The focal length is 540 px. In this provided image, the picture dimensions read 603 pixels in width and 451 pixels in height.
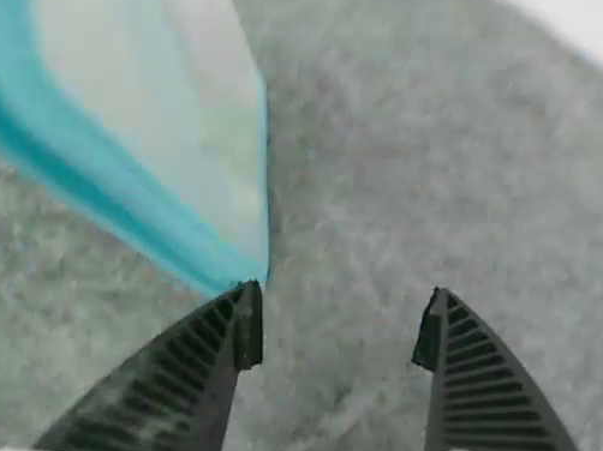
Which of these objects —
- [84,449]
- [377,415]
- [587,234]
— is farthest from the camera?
[587,234]

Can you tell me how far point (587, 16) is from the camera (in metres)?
0.418

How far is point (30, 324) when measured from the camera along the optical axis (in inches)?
8.86

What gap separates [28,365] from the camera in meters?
0.220

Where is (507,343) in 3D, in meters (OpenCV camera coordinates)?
(0.110, 0.063, 0.299)

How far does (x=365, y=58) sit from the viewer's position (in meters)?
0.340

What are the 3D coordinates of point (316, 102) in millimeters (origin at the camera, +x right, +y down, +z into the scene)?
(9, -72, 315)

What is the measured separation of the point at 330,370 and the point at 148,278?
0.095m

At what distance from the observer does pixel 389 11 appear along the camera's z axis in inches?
14.25

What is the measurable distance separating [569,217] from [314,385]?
0.669 ft

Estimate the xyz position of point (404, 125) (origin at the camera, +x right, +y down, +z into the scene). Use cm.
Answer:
(6.3, -6.1, 33.1)

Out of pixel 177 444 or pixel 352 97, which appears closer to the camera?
pixel 177 444

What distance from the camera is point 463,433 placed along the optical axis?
0.086 m

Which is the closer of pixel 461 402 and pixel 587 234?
pixel 461 402

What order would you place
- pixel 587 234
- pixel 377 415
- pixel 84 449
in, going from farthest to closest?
pixel 587 234
pixel 377 415
pixel 84 449

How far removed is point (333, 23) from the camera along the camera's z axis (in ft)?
1.119

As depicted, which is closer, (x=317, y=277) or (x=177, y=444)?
(x=177, y=444)

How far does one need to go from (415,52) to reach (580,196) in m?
0.142

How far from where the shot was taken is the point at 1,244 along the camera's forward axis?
0.232m

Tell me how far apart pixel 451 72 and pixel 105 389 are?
12.83 inches

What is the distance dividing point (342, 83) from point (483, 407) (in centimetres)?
26.2

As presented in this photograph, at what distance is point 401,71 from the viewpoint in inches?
13.63
